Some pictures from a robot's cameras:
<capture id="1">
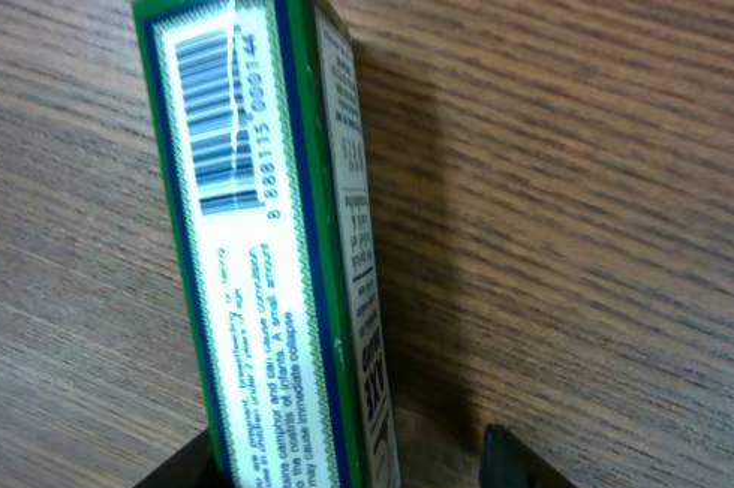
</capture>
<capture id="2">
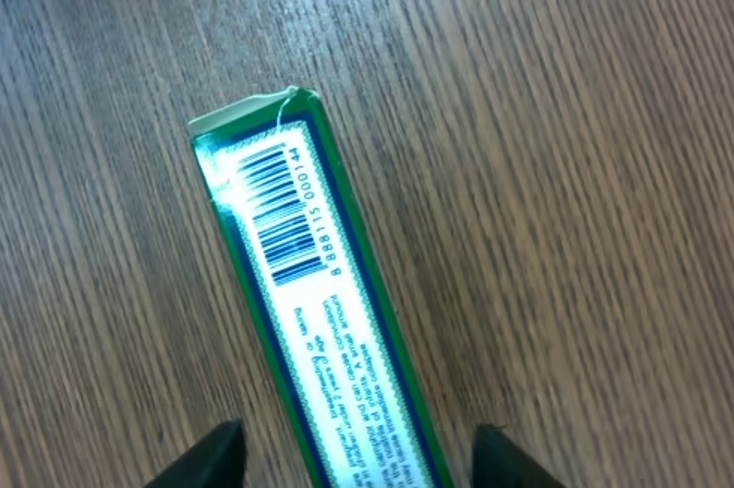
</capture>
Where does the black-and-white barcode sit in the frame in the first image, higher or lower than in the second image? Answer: higher
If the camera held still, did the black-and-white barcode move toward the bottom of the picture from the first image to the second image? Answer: yes
